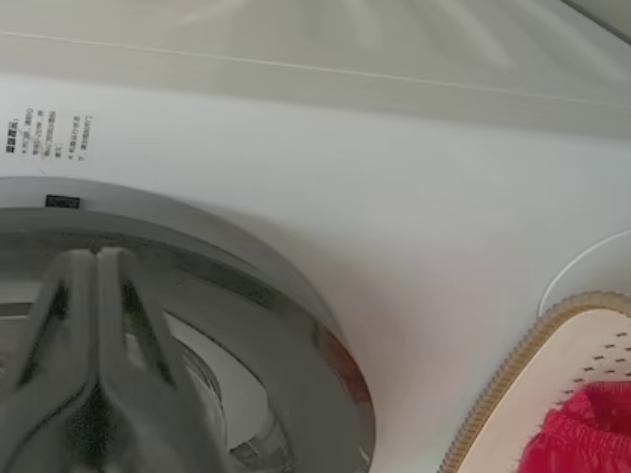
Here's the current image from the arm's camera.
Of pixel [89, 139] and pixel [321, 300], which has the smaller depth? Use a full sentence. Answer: The nearer to the camera, of pixel [89, 139] and pixel [321, 300], is pixel [89, 139].
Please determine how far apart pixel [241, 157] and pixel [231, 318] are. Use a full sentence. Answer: Pixel [241, 157] and pixel [231, 318] sit about 9.4 cm from each other.
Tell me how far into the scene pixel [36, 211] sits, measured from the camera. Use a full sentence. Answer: From the lens, pixel [36, 211] is about 39.8 cm away.
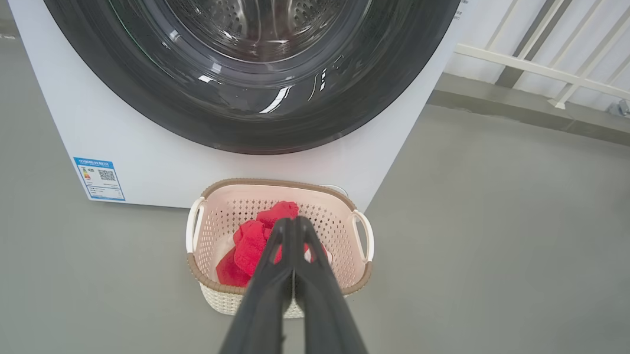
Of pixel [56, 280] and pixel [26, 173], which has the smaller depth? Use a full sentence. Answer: The nearer to the camera, of pixel [56, 280] and pixel [26, 173], is pixel [56, 280].
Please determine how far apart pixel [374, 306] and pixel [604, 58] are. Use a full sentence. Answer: Pixel [374, 306] and pixel [604, 58] sit about 185.8 cm from each other.
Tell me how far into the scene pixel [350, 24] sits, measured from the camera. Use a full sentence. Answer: From the lens, pixel [350, 24] is about 42.1 cm away.
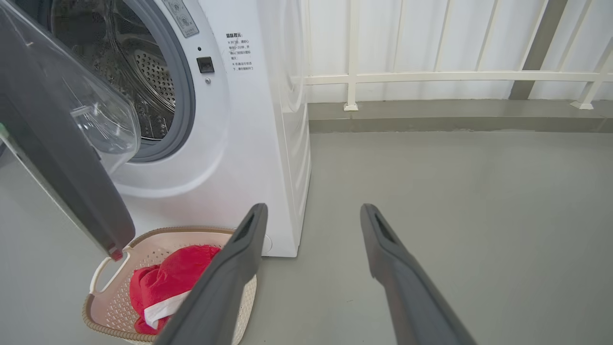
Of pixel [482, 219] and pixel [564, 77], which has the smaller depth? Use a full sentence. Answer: The nearer to the camera, of pixel [482, 219] and pixel [564, 77], is pixel [482, 219].
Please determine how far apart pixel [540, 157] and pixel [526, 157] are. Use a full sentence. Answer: Pixel [540, 157] and pixel [526, 157] sit about 5.3 cm from each other.
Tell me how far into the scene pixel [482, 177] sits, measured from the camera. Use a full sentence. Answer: From the lens, pixel [482, 177] is about 83.7 cm away.
